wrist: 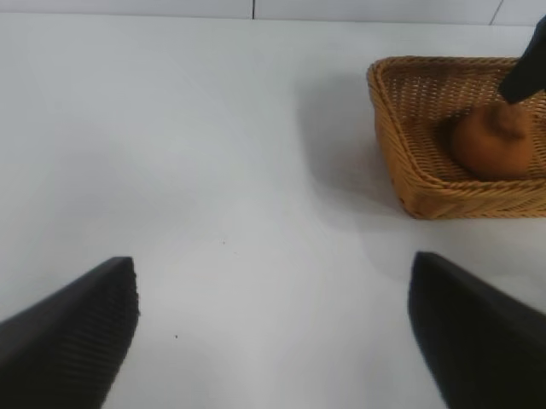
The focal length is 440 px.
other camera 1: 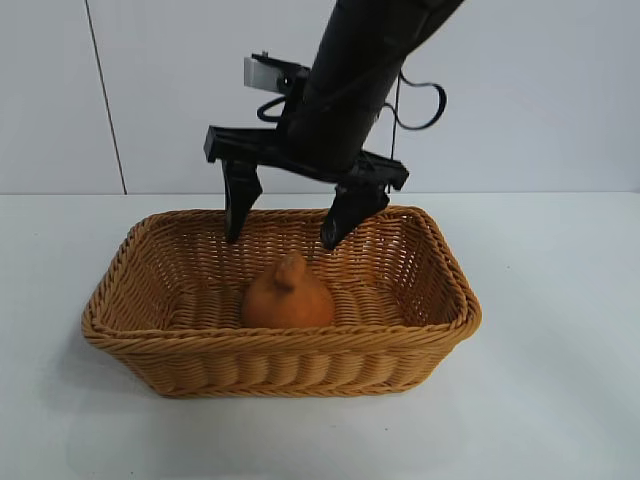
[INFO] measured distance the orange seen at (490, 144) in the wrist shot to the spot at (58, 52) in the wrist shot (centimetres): 51.9
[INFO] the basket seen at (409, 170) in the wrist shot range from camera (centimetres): 38.4
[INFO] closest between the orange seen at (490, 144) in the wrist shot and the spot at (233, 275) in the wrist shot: spot at (233, 275) in the wrist shot
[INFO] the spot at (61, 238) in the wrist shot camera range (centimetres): 37.8
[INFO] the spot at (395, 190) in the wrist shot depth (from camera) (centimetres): 43.2
